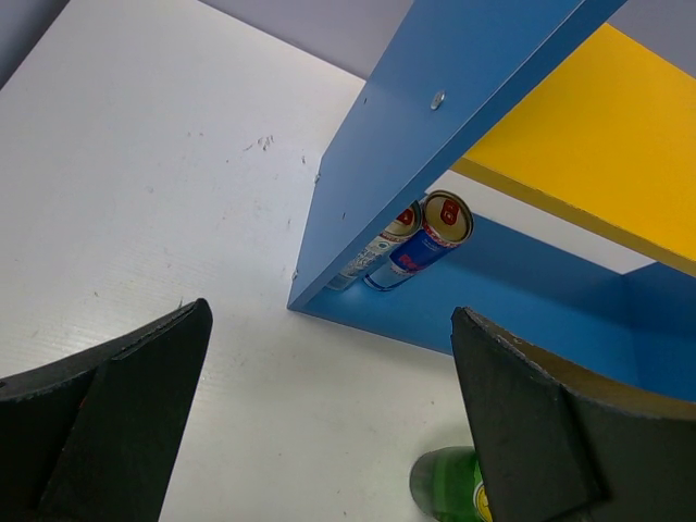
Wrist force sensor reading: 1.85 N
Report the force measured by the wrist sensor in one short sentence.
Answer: The wrist force sensor reads 1.85 N.
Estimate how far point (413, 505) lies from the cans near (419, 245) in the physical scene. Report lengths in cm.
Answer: about 25.3 centimetres
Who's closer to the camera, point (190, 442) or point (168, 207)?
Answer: point (190, 442)
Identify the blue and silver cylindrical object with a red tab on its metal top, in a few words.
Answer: A drink can
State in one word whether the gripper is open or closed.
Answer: Open
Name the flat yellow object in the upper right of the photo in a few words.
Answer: A yellow shelf board
